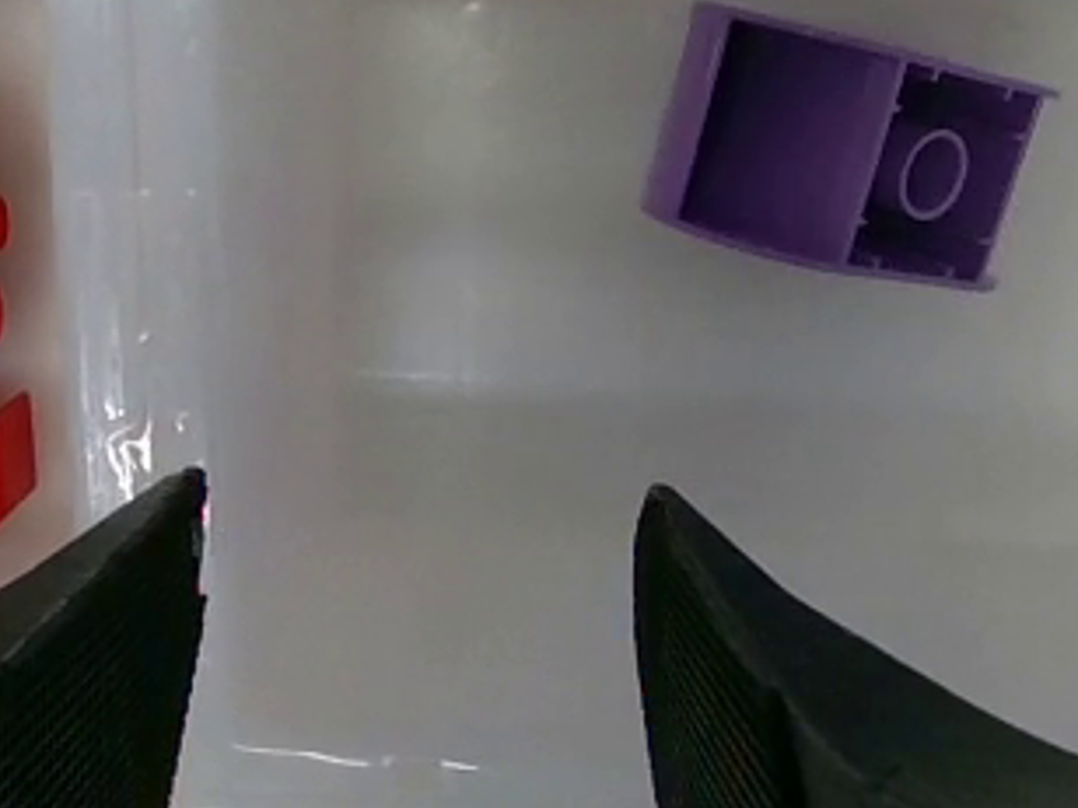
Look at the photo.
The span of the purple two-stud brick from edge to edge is 3 cm.
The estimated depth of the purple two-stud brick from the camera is 19 cm.
